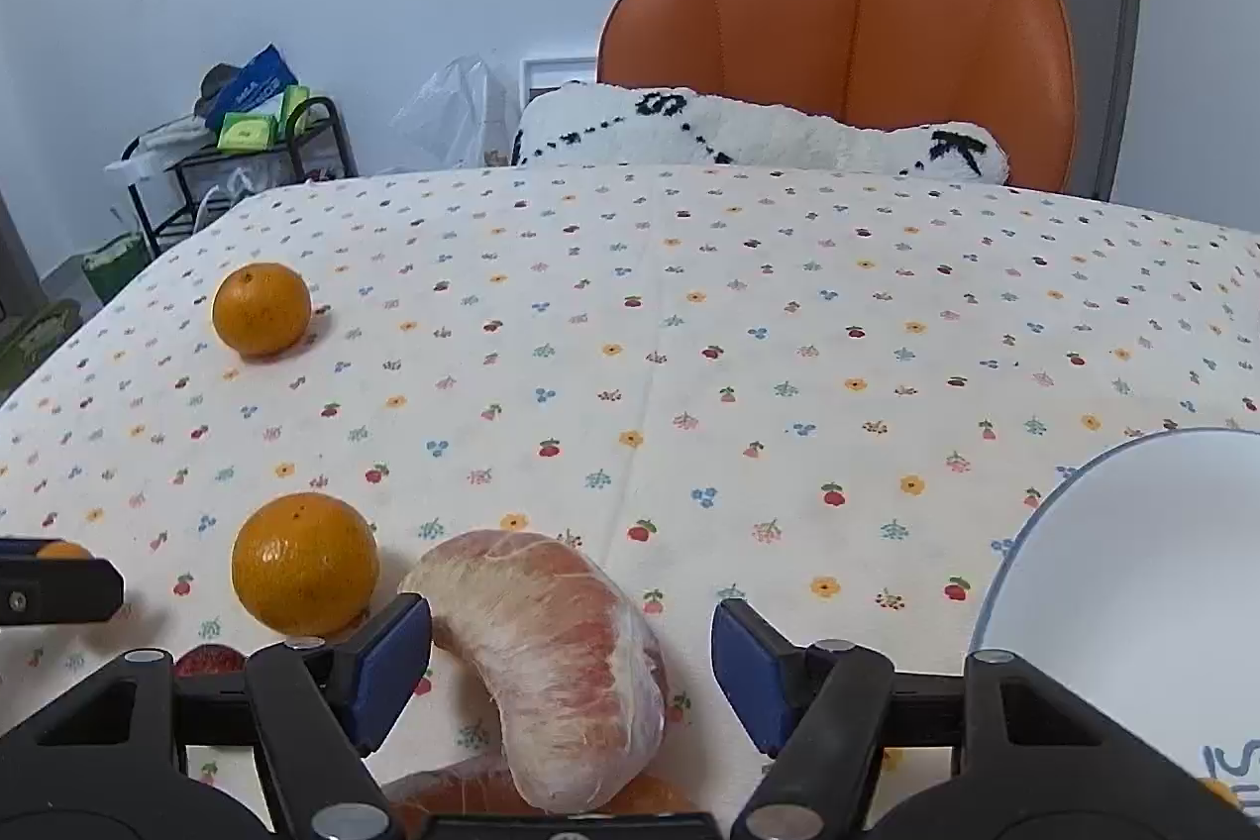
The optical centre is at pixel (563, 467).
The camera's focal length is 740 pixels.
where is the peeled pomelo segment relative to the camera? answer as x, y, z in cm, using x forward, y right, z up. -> (14.2, -0.1, -4.5)
